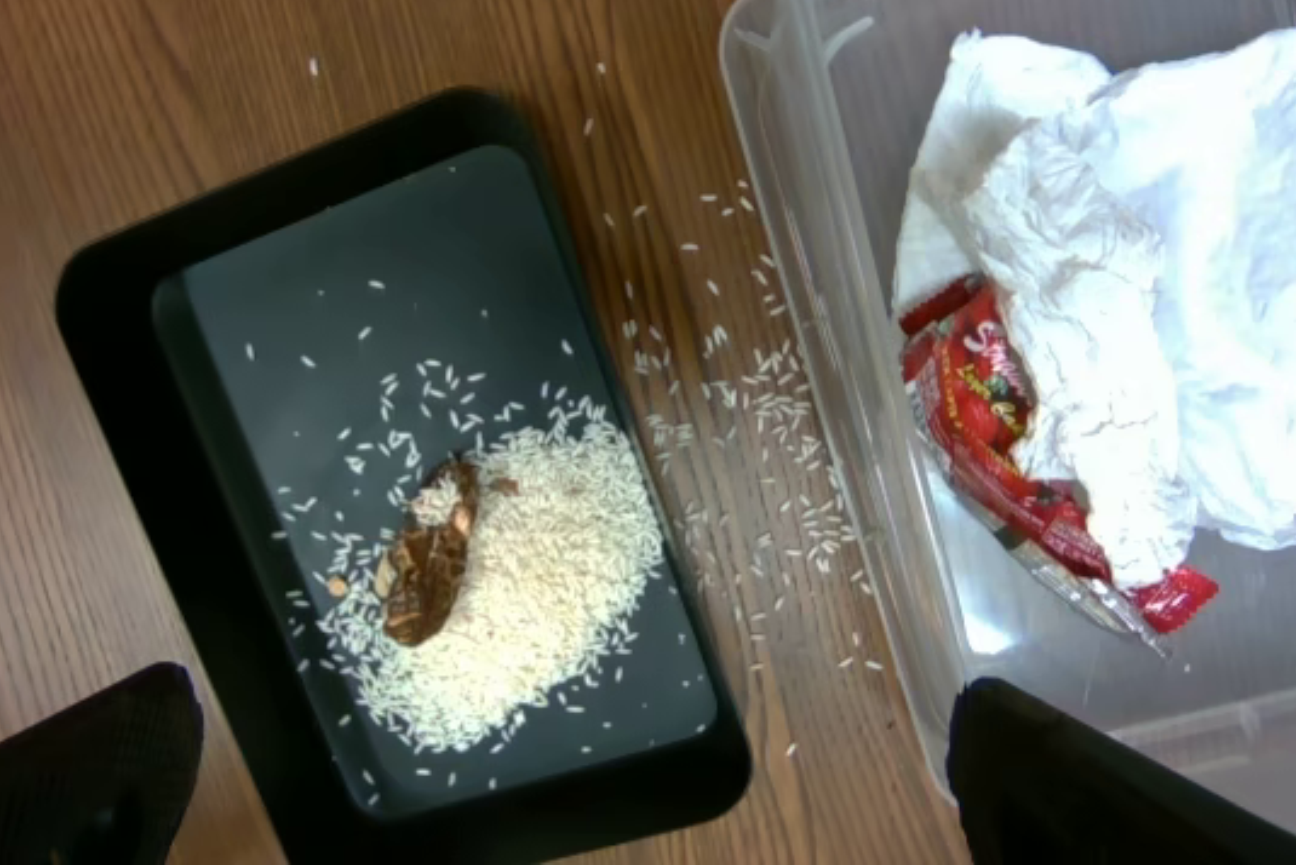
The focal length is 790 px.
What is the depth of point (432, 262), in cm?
30.2
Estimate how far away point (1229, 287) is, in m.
0.262
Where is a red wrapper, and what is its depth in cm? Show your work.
Position in the image: (967, 379)
Endpoints: (915, 310), (1158, 634)
Size in the image = √((1158 - 915)² + (634 - 310)²) = 405 px
True size ≈ 13.0 cm
Depth = focal length · true size / size in the image = 790 · 13.0 / 405 = 25.4 cm
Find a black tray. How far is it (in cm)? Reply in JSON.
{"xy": [417, 209], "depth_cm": 30.0}
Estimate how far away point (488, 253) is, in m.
0.300
